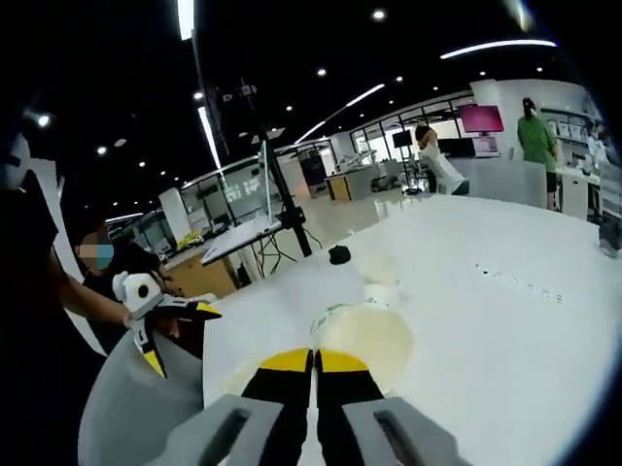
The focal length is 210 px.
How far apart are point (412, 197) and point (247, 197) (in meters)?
4.642

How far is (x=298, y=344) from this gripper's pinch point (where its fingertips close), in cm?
25.2

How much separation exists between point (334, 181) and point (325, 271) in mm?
4948

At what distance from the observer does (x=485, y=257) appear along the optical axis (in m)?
0.366

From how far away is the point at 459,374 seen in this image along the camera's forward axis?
18.2cm

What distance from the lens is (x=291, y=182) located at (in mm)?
5603

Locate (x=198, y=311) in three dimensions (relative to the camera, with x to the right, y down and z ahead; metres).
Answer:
(-0.200, 0.108, 0.312)

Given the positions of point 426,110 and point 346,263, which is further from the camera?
point 426,110

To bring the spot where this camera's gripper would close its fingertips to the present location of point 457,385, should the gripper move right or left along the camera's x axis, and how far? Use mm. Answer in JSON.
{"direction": "right", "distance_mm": 175}

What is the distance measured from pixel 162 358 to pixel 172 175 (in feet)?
20.073

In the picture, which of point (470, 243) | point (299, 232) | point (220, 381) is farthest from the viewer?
point (299, 232)

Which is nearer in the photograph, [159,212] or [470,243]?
[470,243]

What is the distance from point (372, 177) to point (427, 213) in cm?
467.3

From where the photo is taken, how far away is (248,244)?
57.2 cm

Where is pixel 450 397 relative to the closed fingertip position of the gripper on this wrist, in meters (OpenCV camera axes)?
(0.160, 0.128, 0.032)

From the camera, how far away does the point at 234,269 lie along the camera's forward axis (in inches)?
90.38

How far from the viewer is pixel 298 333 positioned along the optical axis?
37.5 centimetres

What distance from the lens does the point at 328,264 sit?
61.4cm

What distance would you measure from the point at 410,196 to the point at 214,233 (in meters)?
3.789

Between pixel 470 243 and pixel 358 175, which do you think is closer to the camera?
pixel 470 243

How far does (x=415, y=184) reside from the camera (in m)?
4.309

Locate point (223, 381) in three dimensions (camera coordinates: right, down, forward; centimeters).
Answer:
(-16.3, 24.0, 29.3)

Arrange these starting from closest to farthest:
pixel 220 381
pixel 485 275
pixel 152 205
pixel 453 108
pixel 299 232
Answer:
pixel 220 381
pixel 485 275
pixel 299 232
pixel 453 108
pixel 152 205

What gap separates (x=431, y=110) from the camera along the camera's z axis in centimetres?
362.8

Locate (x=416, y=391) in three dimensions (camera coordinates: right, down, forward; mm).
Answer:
(134, 183, 191)

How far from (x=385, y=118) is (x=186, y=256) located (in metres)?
5.532

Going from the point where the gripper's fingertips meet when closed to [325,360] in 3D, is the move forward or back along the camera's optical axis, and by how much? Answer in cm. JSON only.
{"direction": "back", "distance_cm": 3.4}
